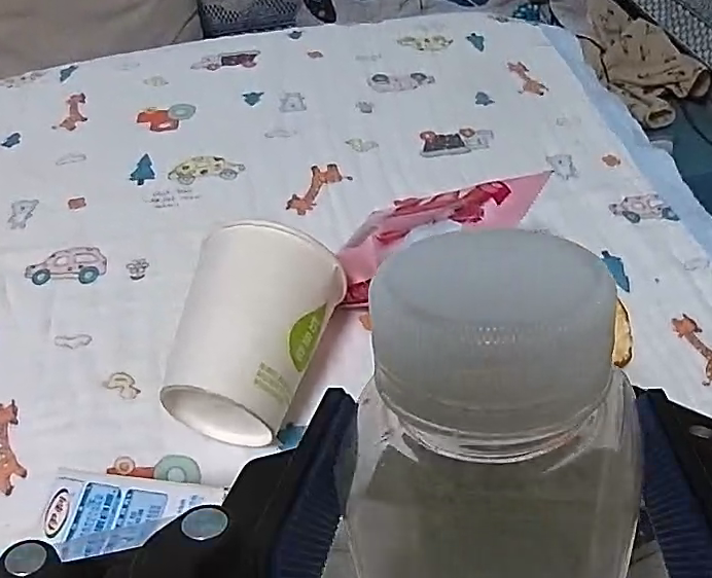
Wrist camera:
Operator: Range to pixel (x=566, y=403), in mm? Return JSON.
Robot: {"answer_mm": 96}
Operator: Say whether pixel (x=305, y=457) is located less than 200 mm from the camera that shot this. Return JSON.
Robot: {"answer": true}
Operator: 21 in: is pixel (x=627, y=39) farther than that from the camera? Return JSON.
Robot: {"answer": true}
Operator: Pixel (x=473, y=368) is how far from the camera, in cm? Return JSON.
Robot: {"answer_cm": 9.7}
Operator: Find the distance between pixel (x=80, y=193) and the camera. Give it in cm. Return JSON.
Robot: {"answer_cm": 39.8}
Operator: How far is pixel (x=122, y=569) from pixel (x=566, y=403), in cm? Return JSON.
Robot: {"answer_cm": 7.3}
